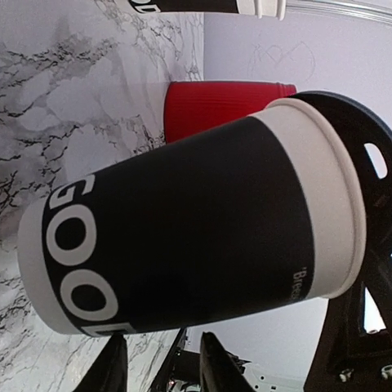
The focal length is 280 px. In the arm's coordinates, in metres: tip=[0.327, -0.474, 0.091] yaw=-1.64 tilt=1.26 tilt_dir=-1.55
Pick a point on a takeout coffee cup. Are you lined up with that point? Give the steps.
Takeout coffee cup: at (197, 228)
Going straight down, the gripper lands at: (7, 294)
Error right in the picture ≈ 0.000 m
Error up in the picture ≈ 0.049 m
Picture right, in the arm's axes = (cos(yaw), sin(yaw)) = (cos(-1.64), sin(-1.64)) = (-0.069, -0.998)
Picture up, in the arm's axes = (-sin(yaw), cos(yaw)) = (0.998, -0.069)
Move = error right · picture right + error up · picture up = 0.000 · (-0.069, -0.998) + 0.049 · (0.998, -0.069) = (0.049, -0.003) m
New position = tip + move = (0.327, -0.474) + (0.049, -0.003) = (0.376, -0.477) m
Distance to move = √(0.049² + (-0.003)²) = 0.049 m
Lined up (within 0.02 m)? 0.049 ≥ 0.02, so no
